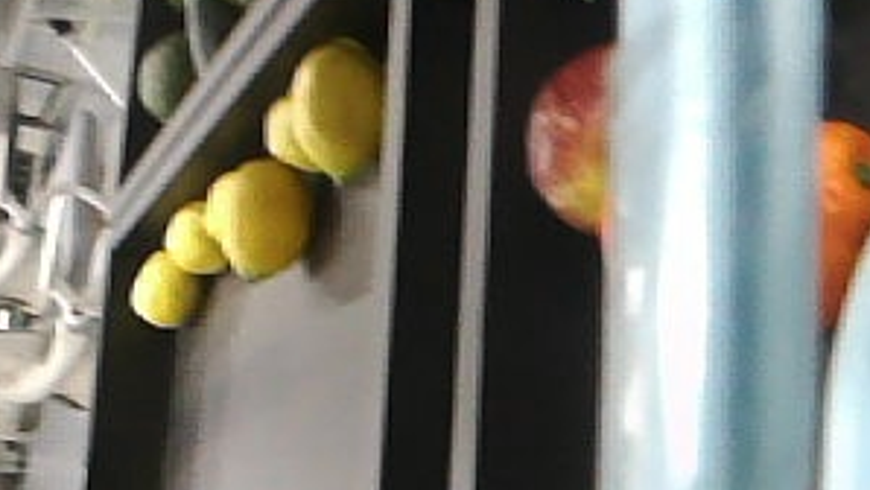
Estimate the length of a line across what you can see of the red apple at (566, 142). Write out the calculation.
Physical span: about 6.2 cm
Opposite edges: (564, 219), (570, 62)
Apparent span = sqrt((570 - 564)^2 + (219 - 62)^2) = 157 px
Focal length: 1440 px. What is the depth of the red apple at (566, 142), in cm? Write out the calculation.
Distance from the camera = focal length * physical span / apparent span = 1440 * 6.2 / 157 = 56.9 cm
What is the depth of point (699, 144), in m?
0.081
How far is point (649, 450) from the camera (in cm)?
8.2
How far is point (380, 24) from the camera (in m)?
0.901
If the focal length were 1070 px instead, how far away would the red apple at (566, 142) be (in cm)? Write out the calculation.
Distance from the camera = focal length * physical span / apparent span = 1070 * 6.2 / 157 = 42.3 cm
